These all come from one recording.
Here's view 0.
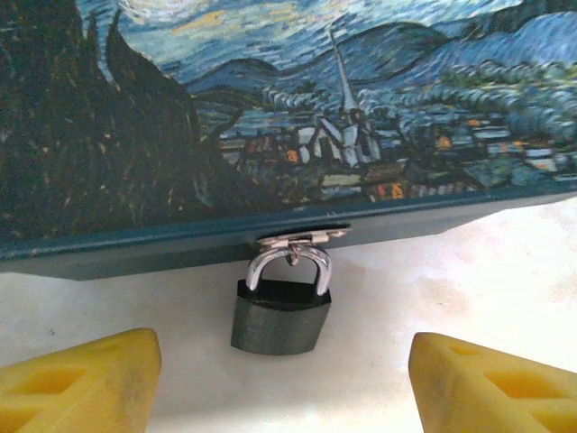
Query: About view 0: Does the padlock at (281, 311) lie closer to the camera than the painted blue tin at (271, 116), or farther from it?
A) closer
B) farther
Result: B
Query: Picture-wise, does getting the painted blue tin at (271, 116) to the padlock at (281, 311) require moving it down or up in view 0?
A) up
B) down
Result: B
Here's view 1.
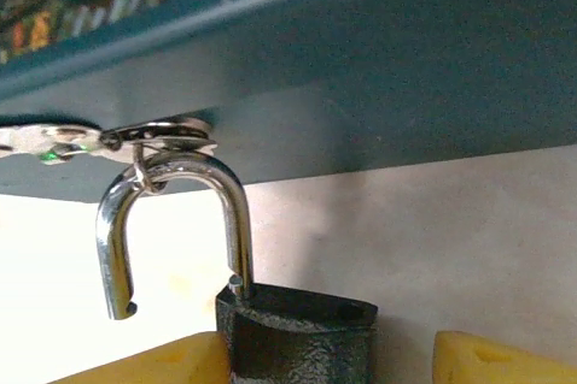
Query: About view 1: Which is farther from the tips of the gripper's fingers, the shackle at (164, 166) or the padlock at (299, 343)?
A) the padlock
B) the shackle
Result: B
